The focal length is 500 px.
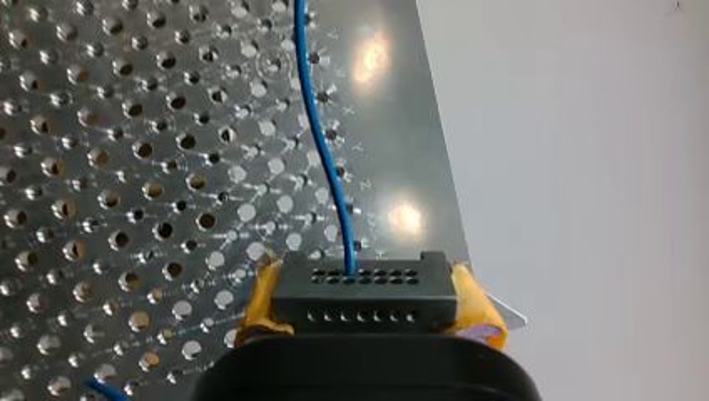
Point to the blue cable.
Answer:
(323, 142)

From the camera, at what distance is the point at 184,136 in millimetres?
246

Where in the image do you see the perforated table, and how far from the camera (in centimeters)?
(126, 167), 23.9 centimeters

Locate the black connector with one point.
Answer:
(365, 293)

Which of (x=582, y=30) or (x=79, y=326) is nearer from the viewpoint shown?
(x=79, y=326)

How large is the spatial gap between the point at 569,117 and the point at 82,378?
297mm

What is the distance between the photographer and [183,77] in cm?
24.4

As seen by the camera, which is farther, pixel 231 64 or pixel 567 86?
pixel 567 86

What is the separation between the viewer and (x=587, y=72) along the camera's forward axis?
30.7cm

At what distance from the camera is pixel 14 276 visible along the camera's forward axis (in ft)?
0.75

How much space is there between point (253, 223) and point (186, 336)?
63 mm

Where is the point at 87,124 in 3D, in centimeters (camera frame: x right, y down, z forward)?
(-12.5, -4.2, 23.6)

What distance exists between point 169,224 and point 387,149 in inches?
4.56

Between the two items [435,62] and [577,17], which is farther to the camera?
[577,17]

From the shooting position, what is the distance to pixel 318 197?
258mm

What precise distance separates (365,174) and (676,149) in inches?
8.24

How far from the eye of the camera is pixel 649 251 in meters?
0.32

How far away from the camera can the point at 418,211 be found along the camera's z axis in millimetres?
270

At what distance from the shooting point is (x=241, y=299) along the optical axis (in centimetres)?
25.0

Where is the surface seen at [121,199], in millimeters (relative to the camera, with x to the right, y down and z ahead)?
(-111, -7, 238)
